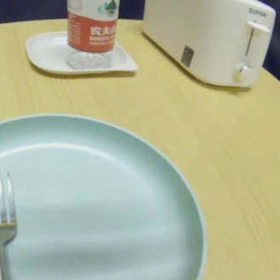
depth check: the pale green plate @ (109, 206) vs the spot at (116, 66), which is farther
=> the spot at (116, 66)
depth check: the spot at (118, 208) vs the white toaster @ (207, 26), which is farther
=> the white toaster @ (207, 26)
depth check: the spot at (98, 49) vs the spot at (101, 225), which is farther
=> the spot at (98, 49)
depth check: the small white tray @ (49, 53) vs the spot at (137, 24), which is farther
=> the spot at (137, 24)
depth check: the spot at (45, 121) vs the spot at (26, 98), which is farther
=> the spot at (26, 98)
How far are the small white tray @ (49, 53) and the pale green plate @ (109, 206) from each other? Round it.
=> approx. 29 centimetres
